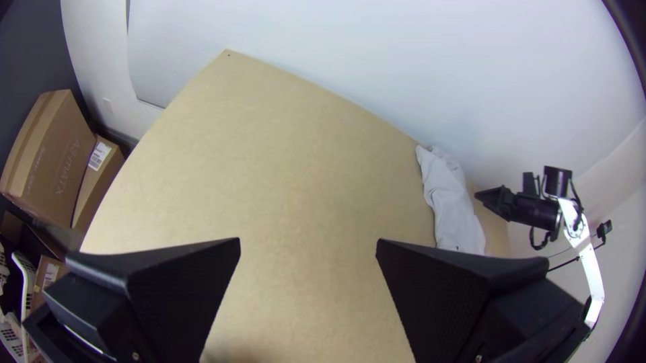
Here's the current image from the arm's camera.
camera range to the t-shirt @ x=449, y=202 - 54 cm
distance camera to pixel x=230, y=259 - 10 cm
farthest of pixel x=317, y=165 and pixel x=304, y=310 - Pixel x=317, y=165
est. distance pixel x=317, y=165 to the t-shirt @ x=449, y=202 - 38 cm
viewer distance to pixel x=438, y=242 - 49 cm
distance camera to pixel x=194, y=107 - 41 cm
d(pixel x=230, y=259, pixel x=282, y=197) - 30 cm
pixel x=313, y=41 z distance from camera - 49 cm
